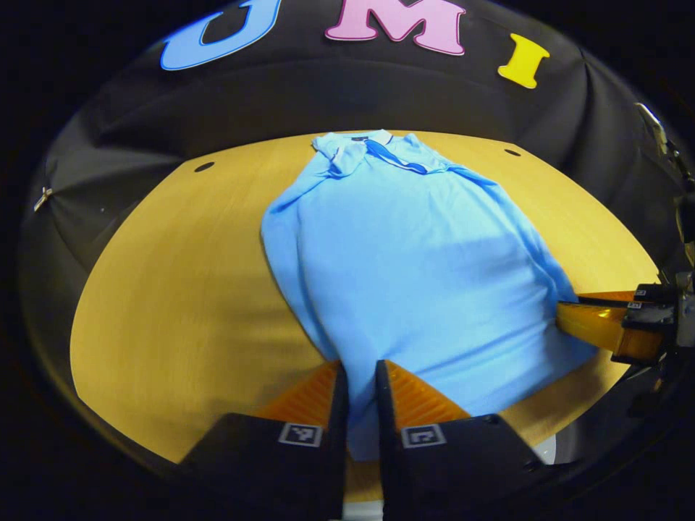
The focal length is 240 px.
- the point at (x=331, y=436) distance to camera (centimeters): 6
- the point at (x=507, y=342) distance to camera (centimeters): 14
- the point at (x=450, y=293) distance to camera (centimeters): 17
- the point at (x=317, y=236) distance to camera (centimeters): 23
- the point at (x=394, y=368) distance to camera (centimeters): 12
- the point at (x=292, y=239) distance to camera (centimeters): 23
